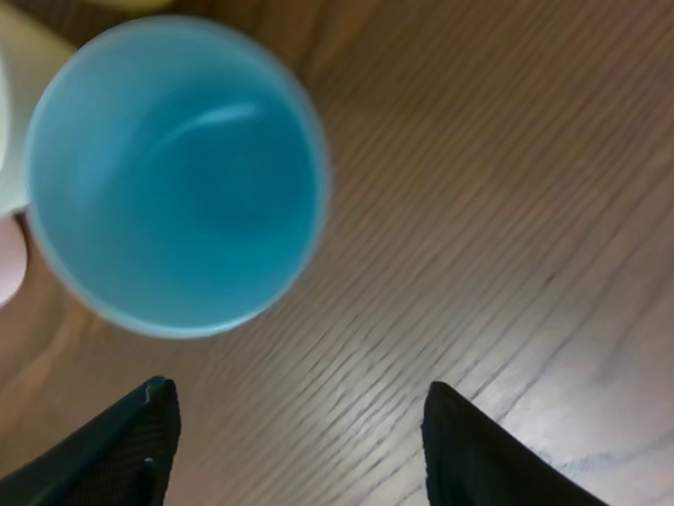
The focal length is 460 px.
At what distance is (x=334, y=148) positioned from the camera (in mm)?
186

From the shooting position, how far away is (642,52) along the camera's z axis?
176mm

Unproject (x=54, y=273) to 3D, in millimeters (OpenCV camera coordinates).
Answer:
(-132, 10, 201)

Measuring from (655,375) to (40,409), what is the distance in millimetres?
285

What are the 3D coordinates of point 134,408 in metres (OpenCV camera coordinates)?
(-0.037, 0.028, 0.080)

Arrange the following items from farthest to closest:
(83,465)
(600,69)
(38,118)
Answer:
1. (600,69)
2. (38,118)
3. (83,465)

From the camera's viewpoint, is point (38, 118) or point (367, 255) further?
point (367, 255)

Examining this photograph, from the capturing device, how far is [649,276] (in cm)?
19.4

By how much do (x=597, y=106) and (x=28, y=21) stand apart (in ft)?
0.744

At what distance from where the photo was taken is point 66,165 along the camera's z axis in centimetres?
11.4

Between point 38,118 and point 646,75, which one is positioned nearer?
point 38,118

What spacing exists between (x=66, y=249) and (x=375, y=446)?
0.162m

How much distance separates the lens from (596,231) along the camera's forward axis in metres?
0.190

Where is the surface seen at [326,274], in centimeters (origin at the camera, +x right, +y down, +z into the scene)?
(-0.5, 0.9, 19.7)

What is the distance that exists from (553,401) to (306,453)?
11.3 cm

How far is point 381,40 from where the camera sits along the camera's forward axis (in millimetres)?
177

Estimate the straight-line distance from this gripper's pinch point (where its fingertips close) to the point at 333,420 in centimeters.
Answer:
12.6

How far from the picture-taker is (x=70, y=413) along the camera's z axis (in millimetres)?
217

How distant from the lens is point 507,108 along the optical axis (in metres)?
0.181

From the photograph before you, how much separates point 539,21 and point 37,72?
171 mm

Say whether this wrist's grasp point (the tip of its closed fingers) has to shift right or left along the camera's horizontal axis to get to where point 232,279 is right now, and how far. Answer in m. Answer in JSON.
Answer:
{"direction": "left", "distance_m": 0.025}

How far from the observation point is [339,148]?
186mm

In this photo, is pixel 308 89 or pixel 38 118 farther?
pixel 308 89

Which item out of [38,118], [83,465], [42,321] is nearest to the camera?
[83,465]

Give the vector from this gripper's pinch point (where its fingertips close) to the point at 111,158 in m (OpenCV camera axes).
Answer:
(-0.059, -0.063, 0.037)

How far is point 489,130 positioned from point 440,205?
0.113ft

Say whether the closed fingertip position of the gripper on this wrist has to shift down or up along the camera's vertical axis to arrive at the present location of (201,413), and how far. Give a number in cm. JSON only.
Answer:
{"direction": "down", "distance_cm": 4.3}
